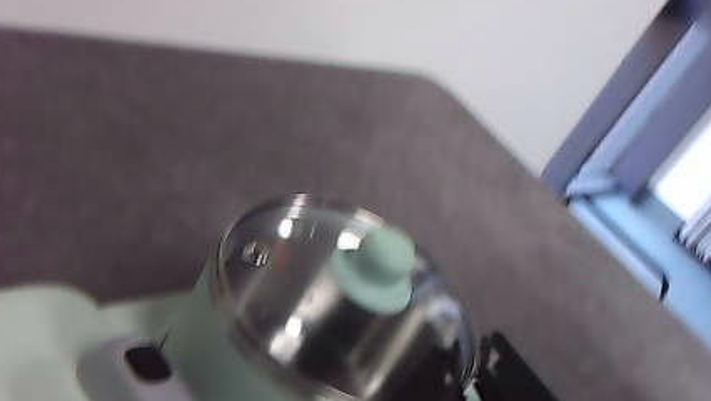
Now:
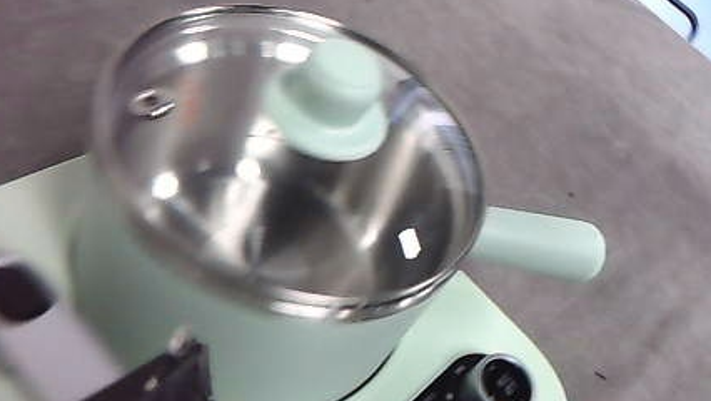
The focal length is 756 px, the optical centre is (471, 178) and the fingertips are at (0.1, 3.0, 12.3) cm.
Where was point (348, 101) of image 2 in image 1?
[389, 271]
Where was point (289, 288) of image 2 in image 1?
[334, 387]
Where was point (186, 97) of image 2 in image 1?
[277, 254]
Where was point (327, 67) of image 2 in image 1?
[379, 246]
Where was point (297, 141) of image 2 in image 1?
[350, 293]
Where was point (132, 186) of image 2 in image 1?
[237, 305]
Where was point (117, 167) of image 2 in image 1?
[229, 291]
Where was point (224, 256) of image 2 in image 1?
[289, 363]
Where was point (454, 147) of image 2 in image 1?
[455, 322]
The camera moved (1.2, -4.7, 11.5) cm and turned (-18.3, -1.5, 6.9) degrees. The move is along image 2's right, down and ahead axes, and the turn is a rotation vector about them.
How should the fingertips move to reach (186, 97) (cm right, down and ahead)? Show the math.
Match in image 1: (277, 254)
Lens distortion: small
Without the rotation = (277, 254) rotated by (18.3, 1.5, -6.9) degrees = (291, 33)
Disparity in x = 291 - 186 = 105 px
Pixels from centre = 291 - 471 = -180 px
Depth = (focal length × move right - pixels from centre × move ahead) / disparity = (756 × 1.2 - (-180) × 11.5) / 105 = (907.2 - (-2070)) / 105 = 2977.2 / 105 = 28.4 cm
Right of the camera = (x - centre x) × depth / focal length = (186 - 471) × 28.4 / 756 = -10.7 cm
Down from the camera = (y - centre y) × depth / focal length = (97 - 178) × 28.4 / 756 = -3.0 cm
Offset = (right, down, depth) - fingertips = (-10.7, -3.0, 28.4) - (0.1, 3.0, 12.3) = (-10.8, -6.0, 16.1) cm
Between the fingers? no
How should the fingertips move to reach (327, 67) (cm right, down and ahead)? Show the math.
Match in image 1: (379, 246)
Lens distortion: small
Without the rotation = (379, 246) rotated by (18.3, 1.5, -6.9) degrees = (392, 12)
Disparity in x = 392 - 327 = 65 px
Pixels from centre = 392 - 471 = -79 px
Depth = (focal length × move right - pixels from centre × move ahead) / disparity = (756 × 1.2 - (-79) × 11.5) / 65 = (907.2 - (-908.5)) / 65 = 1815.7 / 65 = 27.9 cm
Right of the camera = (x - centre x) × depth / focal length = (327 - 471) × 27.9 / 756 = -5.3 cm
Down from the camera = (y - centre y) × depth / focal length = (67 - 178) × 27.9 / 756 = -4.1 cm
Offset = (right, down, depth) - fingertips = (-5.3, -4.1, 27.9) - (0.1, 3.0, 12.3) = (-5.4, -7.1, 15.6) cm
Between the fingers? no
